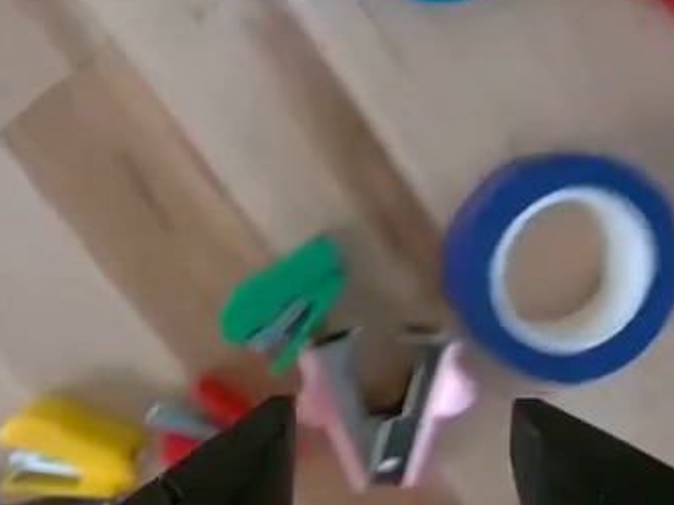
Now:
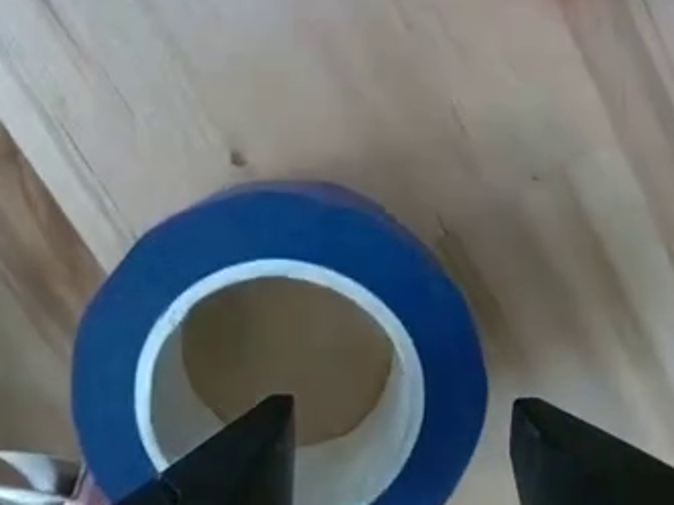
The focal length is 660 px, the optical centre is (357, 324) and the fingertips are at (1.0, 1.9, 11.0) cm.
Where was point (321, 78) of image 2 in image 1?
[557, 88]
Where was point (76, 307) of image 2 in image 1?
[414, 240]
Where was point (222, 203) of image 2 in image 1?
[514, 175]
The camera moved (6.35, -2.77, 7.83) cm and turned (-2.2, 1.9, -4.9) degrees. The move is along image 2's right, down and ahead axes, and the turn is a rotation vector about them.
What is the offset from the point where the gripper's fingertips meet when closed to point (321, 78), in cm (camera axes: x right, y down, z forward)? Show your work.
In image 1: (557, 88)
Lens distortion: small
Without the rotation = (557, 88) rotated by (2.2, -1.9, 4.9) degrees = (556, 79)
Disparity in x = 556 - 321 = 235 px
Pixels from centre = 556 - 357 = 199 px
Depth = (focal length * move right - pixels from centre * move ahead) / disparity = (660 * 6.35 - 199 * 7.83) / 235 = (4191 - 1558.17) / 235 = 2632.83 / 235 = 11.2 cm
Right of the camera = (x - centre x) * depth / focal length = (321 - 357) * 11.2 / 660 = -0.6 cm
Down from the camera = (y - centre y) * depth / focal length = (78 - 324) * 11.2 / 660 = -4.2 cm
From the fingertips = (right, down, depth) - fingertips = (-0.6, -4.2, 11.2) - (1.0, 1.9, 11.0) = (-1.6, -6.1, 0.2) cm
If I closed now, would that point be between the fingertips? no
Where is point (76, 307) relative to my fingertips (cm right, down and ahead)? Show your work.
In image 1: (414, 240)
Lens distortion: small
Without the rotation = (414, 240) rotated by (2.2, -1.9, 4.9) degrees = (400, 219)
Disparity in x = 400 - 76 = 324 px
Pixels from centre = 400 - 357 = 43 px
Depth = (focal length * move right - pixels from centre * move ahead) / disparity = (660 * 6.35 - 43 * 7.83) / 324 = (4191 - 336.69) / 324 = 3854.31 / 324 = 11.9 cm
Right of the camera = (x - centre x) * depth / focal length = (76 - 357) * 11.9 / 660 = -5.1 cm
Down from the camera = (y - centre y) * depth / focal length = (307 - 324) * 11.9 / 660 = -0.3 cm
From the fingertips = (right, down, depth) - fingertips = (-5.1, -0.3, 11.9) - (1.0, 1.9, 11.0) = (-6.1, -2.2, 0.9) cm
If I closed now, would that point be between the fingertips? no
